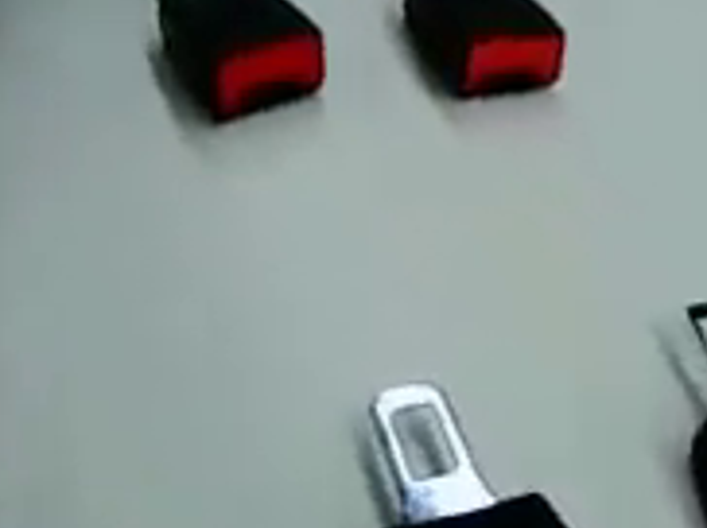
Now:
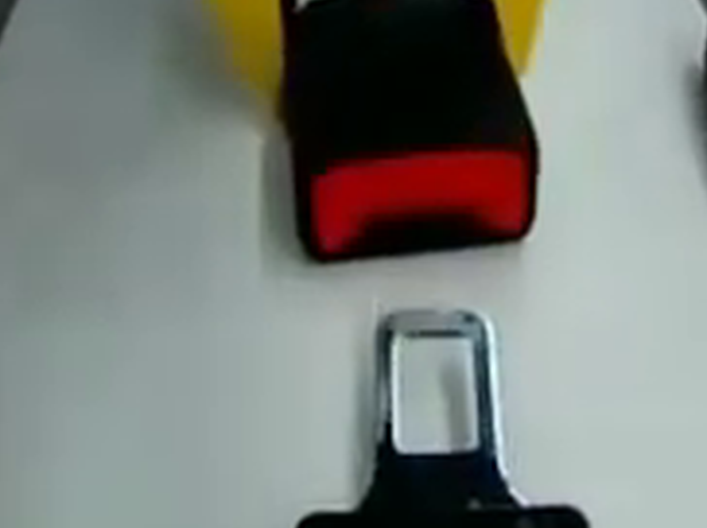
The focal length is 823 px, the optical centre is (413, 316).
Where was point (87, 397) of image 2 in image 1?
[81, 218]
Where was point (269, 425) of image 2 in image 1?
[193, 210]
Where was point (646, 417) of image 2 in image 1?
[395, 178]
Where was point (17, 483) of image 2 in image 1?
[49, 267]
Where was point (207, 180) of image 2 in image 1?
[119, 107]
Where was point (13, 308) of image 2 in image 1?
[15, 187]
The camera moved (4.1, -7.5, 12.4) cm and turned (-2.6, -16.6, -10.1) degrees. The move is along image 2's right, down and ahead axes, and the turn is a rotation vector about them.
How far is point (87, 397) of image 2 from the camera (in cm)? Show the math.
In image 1: (81, 218)
Lens distortion: too large to triangulate
Depth by eye ≈ 15.8 cm
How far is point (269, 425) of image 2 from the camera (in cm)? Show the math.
In image 1: (193, 210)
Lens distortion: too large to triangulate
Depth by eye ≈ 15.5 cm
